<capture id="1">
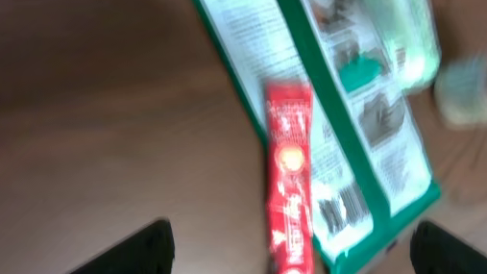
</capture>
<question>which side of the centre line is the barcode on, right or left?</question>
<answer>Right.</answer>
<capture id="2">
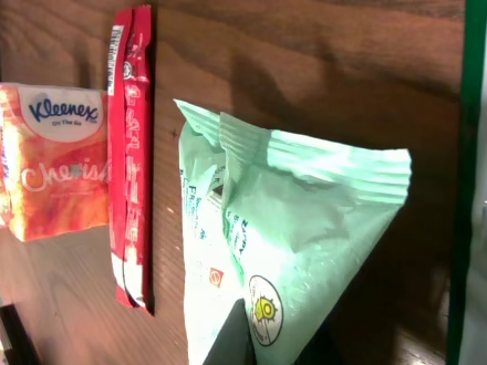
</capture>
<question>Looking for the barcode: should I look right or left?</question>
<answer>Left.</answer>
